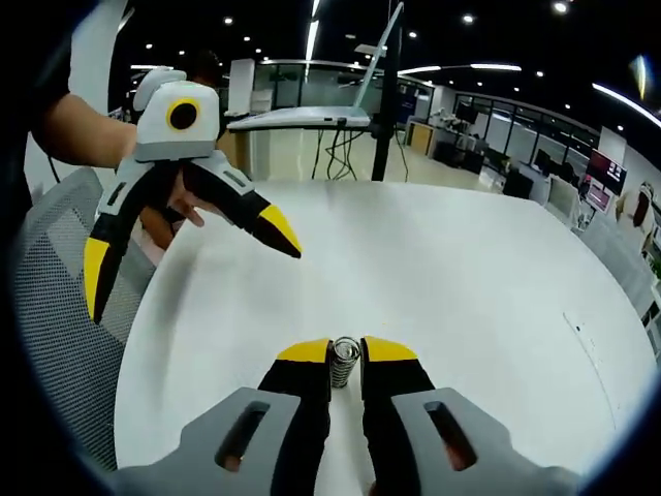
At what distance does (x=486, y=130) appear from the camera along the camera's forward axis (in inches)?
156.79

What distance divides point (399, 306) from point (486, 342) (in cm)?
10.7

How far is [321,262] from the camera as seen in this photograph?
0.834 ft

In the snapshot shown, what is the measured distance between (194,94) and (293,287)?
201 mm

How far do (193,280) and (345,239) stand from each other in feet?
0.66

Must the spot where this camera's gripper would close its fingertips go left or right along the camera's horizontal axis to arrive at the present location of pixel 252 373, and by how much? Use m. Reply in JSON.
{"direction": "left", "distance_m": 0.071}

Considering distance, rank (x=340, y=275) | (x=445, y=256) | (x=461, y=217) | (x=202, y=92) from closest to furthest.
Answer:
(x=202, y=92), (x=340, y=275), (x=445, y=256), (x=461, y=217)

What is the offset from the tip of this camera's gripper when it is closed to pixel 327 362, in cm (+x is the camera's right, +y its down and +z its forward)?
(-0.8, -1.3, -4.3)

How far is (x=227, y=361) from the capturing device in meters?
0.14

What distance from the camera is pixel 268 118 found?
0.34 meters

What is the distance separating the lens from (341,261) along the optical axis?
26.0 cm

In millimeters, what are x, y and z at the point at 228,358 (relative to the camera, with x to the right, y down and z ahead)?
(-90, 92, 146)

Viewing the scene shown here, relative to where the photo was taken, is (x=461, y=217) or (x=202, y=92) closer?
(x=202, y=92)

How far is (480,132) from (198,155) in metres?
6.13

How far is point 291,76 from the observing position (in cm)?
417.0

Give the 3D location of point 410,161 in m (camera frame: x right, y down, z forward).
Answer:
(1.393, -1.613, 3.869)

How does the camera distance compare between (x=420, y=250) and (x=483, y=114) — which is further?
(x=483, y=114)

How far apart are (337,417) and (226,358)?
0.10 metres

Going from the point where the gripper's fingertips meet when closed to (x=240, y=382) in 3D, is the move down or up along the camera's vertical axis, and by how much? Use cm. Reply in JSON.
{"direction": "down", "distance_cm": 4.3}

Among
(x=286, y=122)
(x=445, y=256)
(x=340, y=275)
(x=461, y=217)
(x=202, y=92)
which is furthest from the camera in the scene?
(x=461, y=217)

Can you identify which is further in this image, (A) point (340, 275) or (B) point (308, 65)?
(B) point (308, 65)

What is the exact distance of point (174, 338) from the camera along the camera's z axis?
14.6 centimetres

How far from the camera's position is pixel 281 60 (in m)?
3.85

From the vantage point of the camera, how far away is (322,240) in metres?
0.29

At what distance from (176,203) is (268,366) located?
0.20m

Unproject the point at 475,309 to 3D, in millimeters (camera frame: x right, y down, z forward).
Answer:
(158, 74, 209)

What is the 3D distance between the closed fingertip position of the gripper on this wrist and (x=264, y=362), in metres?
0.07
